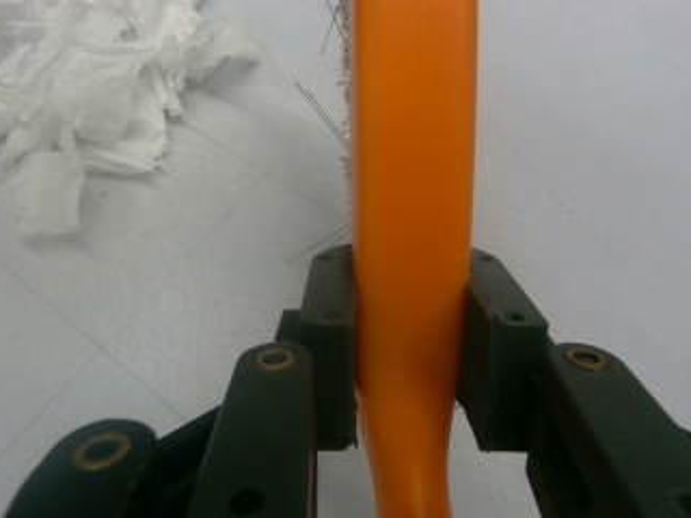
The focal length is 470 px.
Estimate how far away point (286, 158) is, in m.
0.20
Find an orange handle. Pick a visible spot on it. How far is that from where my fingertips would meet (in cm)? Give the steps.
Where the fingertips would meet: at (397, 285), depth ≈ 11.2 cm
Orange handle: at (411, 195), depth ≈ 8.5 cm
Ahead = object depth − fingertip depth = 8.5 − 11.2 = -2.7 cm
Right of the fingertips ≈ 0.0 cm
Down from the fingertips ≈ -1.8 cm
Distance = √(ahead² + right² + down²) = √((-2.7)² + 0.0² + (-1.8)²) = 3.2 cm
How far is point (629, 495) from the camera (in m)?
0.05
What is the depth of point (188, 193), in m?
0.19
